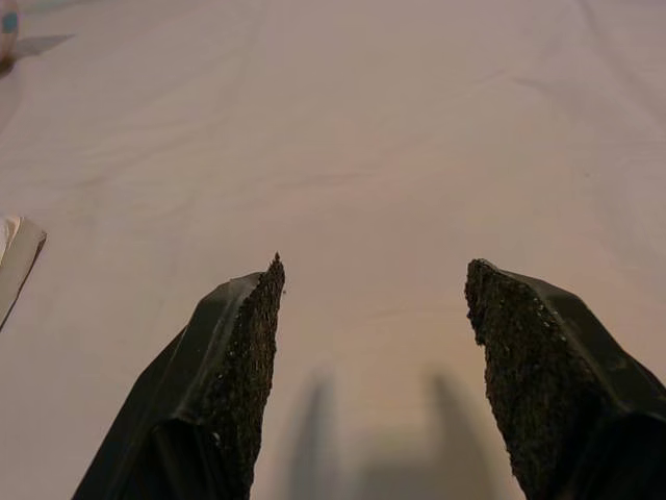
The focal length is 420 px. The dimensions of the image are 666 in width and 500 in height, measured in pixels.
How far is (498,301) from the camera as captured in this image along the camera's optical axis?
90 mm

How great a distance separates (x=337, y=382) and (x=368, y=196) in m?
0.12

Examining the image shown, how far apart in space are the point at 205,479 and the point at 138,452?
0.47 inches

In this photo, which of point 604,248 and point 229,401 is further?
point 604,248

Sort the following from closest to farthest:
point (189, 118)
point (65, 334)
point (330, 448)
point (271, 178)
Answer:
point (330, 448) → point (65, 334) → point (271, 178) → point (189, 118)

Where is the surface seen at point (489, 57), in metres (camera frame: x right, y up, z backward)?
(0.133, 0.160, -0.351)

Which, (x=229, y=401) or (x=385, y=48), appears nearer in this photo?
(x=229, y=401)

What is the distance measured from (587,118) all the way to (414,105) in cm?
11.9

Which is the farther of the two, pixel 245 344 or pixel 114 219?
pixel 114 219

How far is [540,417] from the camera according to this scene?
0.233 ft

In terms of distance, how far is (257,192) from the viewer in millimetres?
300

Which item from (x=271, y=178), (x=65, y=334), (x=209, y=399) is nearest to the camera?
(x=209, y=399)

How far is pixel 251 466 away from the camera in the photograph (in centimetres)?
7.5

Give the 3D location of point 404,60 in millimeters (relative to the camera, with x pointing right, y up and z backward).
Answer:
(67, 169, -378)

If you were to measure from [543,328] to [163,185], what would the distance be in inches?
12.39

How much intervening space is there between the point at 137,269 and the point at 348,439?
17.6 cm

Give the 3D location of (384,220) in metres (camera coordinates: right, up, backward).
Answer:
(0.033, 0.017, -0.255)

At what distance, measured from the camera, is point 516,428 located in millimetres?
79

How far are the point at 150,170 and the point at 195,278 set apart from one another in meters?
0.14

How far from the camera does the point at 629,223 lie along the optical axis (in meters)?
0.22

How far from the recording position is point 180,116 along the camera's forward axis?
1.321 ft

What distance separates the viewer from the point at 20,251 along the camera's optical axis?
1.021 ft

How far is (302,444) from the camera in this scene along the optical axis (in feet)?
0.60
